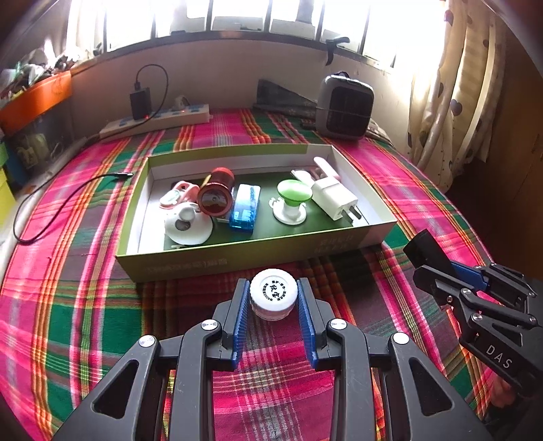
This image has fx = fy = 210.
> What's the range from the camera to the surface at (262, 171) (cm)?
Close to 25.9 centimeters.
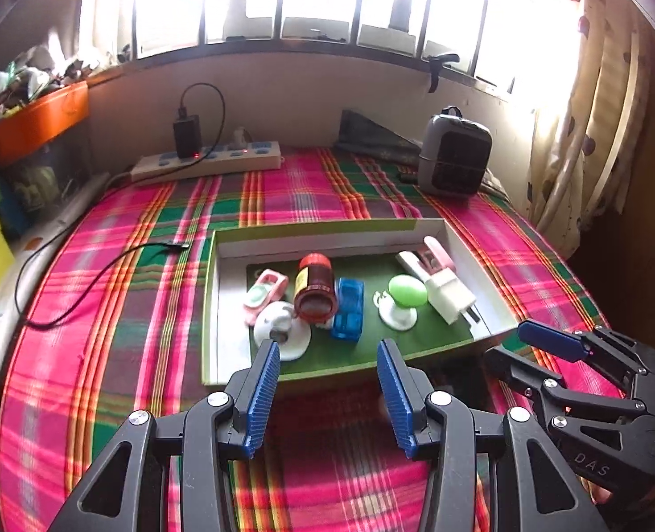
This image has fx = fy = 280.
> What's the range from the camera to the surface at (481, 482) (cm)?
Close to 12.4 centimeters.
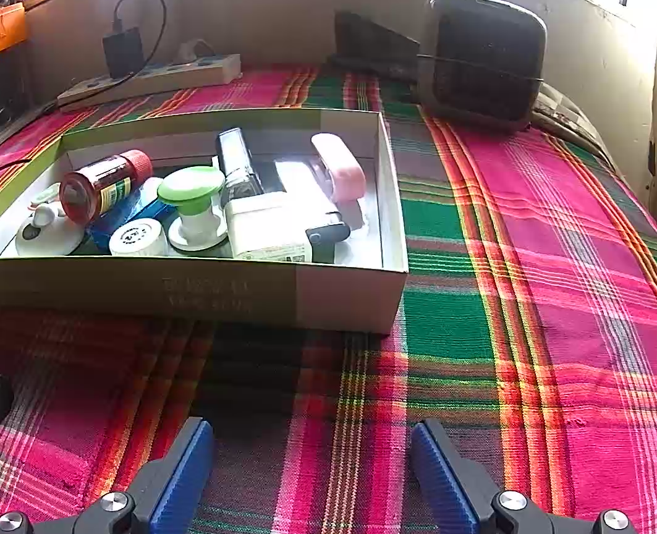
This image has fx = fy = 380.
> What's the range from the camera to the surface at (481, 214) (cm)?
Close to 21.8 centimeters.
